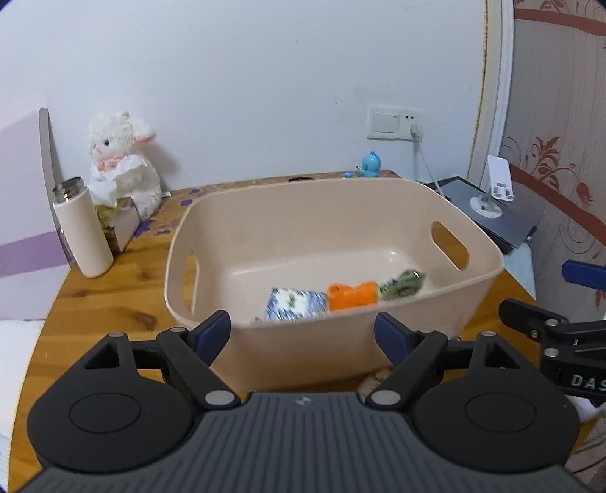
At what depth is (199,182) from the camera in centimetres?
62.4

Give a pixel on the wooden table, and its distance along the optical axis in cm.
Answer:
(102, 300), 32.2 cm

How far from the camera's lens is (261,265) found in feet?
1.231

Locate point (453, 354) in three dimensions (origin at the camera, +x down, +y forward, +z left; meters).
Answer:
(0.039, 0.085, -0.054)

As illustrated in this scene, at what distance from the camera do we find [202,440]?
44 millimetres

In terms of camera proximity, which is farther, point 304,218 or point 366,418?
point 304,218

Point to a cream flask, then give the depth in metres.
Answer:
(81, 228), 0.316 metres

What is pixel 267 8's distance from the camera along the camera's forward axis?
1.405ft

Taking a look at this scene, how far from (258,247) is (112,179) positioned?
0.319 meters

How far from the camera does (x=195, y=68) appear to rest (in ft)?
1.543

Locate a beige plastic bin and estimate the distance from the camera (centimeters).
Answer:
[474, 243], 26.2 centimeters

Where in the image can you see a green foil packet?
[402, 284]

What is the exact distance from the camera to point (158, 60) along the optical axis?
435 millimetres

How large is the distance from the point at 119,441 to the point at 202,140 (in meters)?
0.626

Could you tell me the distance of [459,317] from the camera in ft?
0.738

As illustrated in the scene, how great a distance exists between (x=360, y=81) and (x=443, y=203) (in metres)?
0.426

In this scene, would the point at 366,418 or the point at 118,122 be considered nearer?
the point at 366,418

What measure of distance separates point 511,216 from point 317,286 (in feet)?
1.978

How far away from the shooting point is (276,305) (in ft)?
0.980

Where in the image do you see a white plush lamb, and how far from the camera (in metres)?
(121, 159), 0.436 metres

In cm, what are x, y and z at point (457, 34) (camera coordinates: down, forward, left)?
(-57.7, 52.1, -42.1)

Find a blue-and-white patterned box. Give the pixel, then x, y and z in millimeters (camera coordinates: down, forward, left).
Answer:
(295, 303), at (62, 301, 8)

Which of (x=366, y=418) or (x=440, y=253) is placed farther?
(x=440, y=253)
